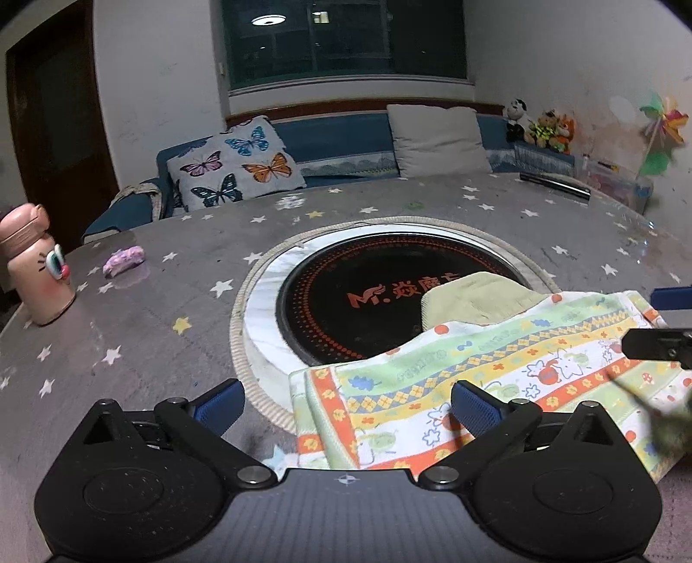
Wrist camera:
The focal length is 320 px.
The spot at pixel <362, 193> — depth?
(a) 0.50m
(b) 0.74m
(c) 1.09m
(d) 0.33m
a

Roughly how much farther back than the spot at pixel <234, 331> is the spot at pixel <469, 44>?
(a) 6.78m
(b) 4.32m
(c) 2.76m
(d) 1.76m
d

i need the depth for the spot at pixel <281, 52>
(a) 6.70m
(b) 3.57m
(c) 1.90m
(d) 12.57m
c

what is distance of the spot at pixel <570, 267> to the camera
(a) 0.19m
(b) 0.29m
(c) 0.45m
b

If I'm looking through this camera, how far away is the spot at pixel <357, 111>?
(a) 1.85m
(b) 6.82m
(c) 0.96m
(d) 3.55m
a

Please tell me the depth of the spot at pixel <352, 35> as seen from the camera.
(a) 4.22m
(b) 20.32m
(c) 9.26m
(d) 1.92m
d

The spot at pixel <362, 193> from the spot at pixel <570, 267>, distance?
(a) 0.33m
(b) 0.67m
a

